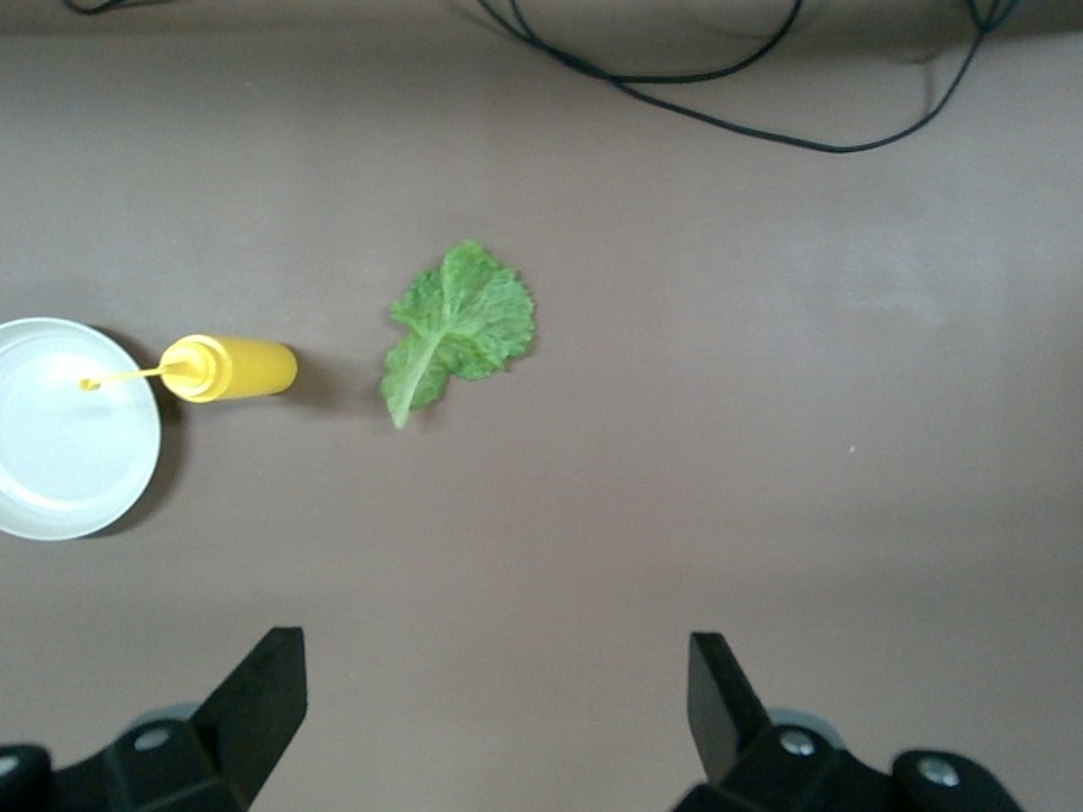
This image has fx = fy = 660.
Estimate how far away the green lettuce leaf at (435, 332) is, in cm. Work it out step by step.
Actual size ≈ 14.0 cm
Opposite edges: (386, 361), (520, 283)
Size in pixels = √((520 − 386)² + (361 − 283)²) = 155 px
Depth = focal length × actual size ÷ size in pixels = 660 × 14.0 ÷ 155 = 59.6 cm
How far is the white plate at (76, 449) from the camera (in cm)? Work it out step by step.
Actual size ≈ 18.8 cm
Opposite edges: (80, 325), (80, 535)
Size in pixels = 535 − 325 = 210 px
Depth = focal length × actual size ÷ size in pixels = 660 × 18.8 ÷ 210 = 59.1 cm
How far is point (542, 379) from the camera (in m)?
0.60
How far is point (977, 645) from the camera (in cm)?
61.9
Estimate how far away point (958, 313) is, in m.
0.60
